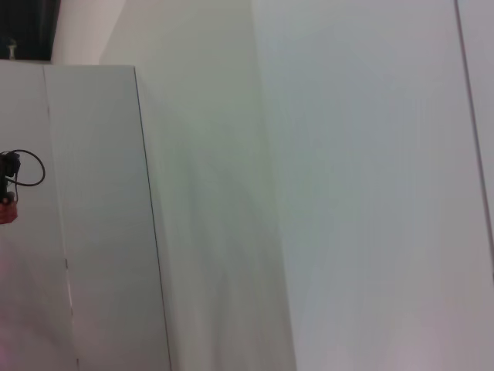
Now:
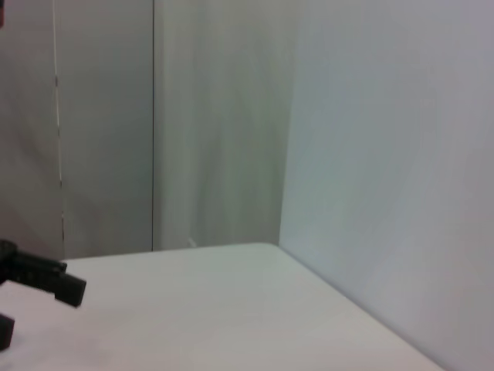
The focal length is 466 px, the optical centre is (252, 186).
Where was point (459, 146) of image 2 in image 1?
[433, 278]
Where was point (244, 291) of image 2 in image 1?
out of view
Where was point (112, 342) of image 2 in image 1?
out of view
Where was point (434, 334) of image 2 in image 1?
out of view
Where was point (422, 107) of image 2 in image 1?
[394, 247]
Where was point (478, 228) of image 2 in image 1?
[471, 349]
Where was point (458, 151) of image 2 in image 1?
[434, 283]
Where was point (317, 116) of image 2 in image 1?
[311, 264]
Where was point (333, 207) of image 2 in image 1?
[345, 348]
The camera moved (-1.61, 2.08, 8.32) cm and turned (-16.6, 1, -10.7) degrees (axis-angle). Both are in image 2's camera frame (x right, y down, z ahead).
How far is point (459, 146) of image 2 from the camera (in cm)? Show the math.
In image 1: (433, 278)
Lens distortion: small
Without the rotation = (433, 278) rotated by (16.6, -1, 10.7) degrees = (412, 173)
Shift in x = 412 - 459 = -47 px
Pixels from centre = 412 - 252 = 160 px
Depth = (focal length * move right - pixels from centre * move ahead) / shift = (466 * (-1.61) - 160 * 8.32) / (-47) = (-750.26 - 1331.2) / (-47) = -2081.46 / (-47) = 44.3 cm
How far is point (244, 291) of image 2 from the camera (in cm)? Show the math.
In image 1: out of view, so can't triangulate
Depth ~ 61.0 cm
